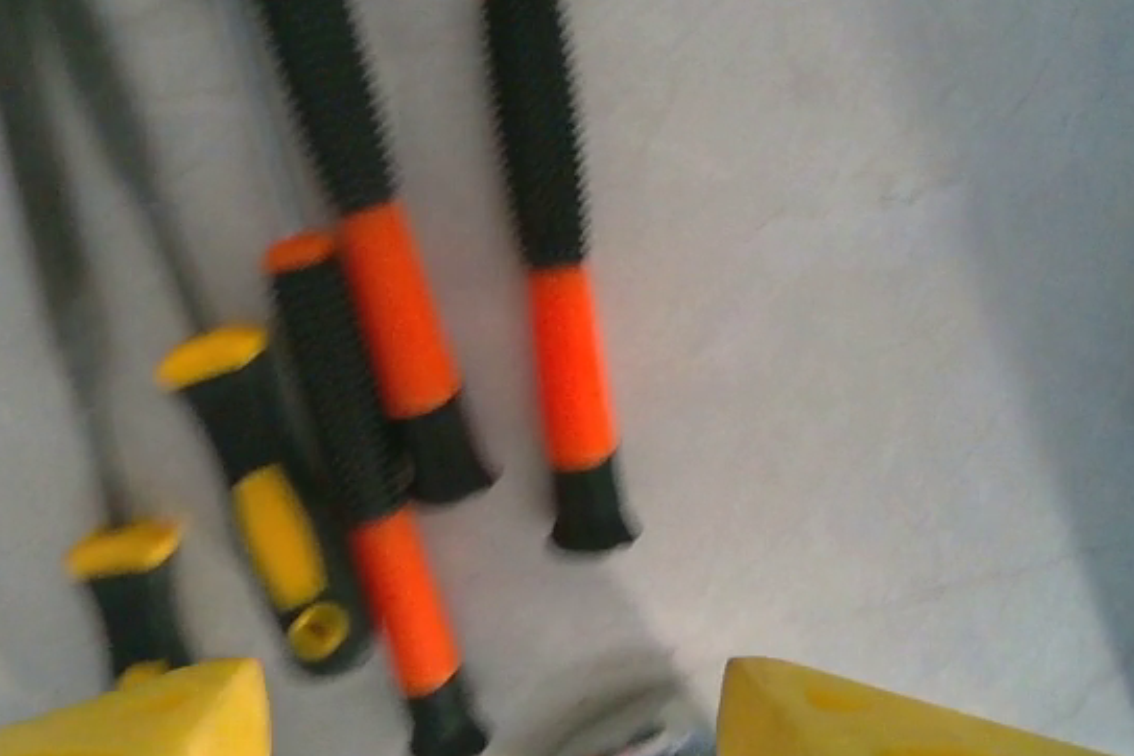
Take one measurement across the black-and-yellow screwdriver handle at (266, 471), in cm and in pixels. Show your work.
True span ≈ 5.9 cm
Edges: (202, 336), (357, 663)
Span in the image = √((357 - 202)² + (663 - 336)²) = 362 px
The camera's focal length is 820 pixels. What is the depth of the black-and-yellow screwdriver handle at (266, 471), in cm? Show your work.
Distance from the camera = focal length · true span / span in the image = 820 · 5.9 / 362 = 13.4 cm
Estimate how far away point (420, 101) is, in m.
0.129
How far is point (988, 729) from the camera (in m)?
0.072
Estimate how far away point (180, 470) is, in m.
0.138
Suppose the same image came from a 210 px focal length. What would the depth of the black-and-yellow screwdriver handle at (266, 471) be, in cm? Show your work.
Distance from the camera = focal length · true span / span in the image = 210 · 5.9 / 362 = 3.4 cm
